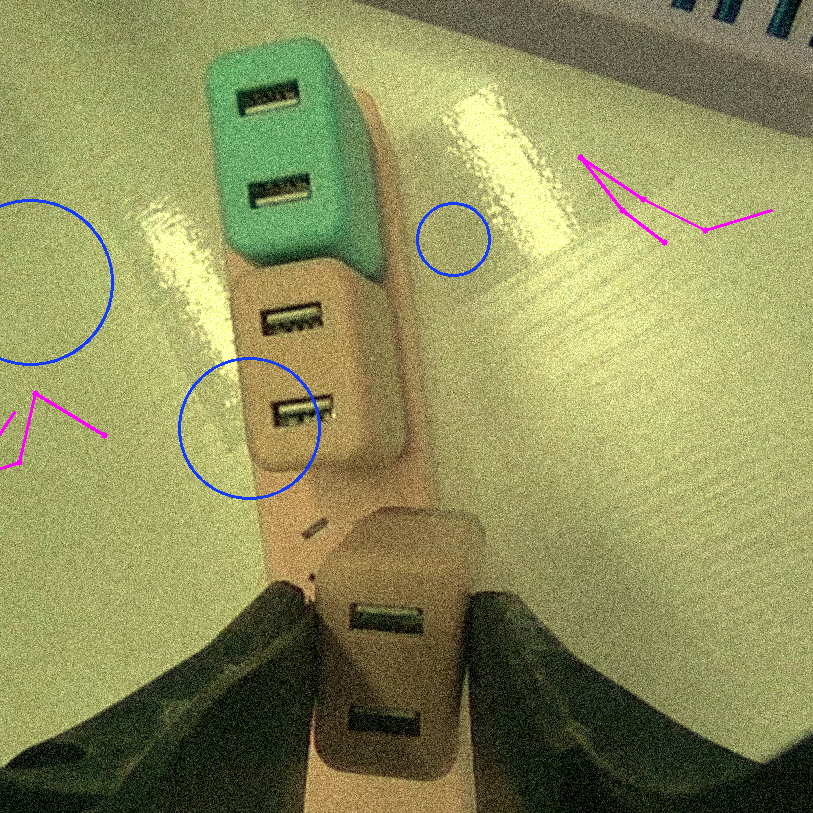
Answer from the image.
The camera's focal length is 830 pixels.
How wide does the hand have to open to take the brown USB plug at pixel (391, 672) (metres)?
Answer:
0.022
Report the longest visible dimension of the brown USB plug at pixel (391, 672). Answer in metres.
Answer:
0.050
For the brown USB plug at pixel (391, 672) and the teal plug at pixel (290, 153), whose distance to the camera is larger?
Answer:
teal plug
